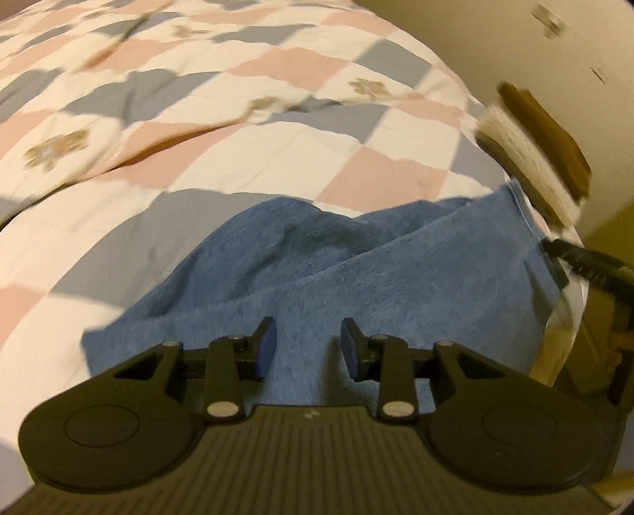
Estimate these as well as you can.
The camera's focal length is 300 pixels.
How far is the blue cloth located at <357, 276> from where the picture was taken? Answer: about 7.8 inches
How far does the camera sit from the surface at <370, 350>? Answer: about 4.1 inches
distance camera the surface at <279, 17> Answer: about 19.2 inches
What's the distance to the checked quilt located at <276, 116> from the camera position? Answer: about 13.2 inches
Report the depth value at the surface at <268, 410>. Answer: about 2.5 inches
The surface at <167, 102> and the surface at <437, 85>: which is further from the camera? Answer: the surface at <437, 85>
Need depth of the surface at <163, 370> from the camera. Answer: about 2.9 inches
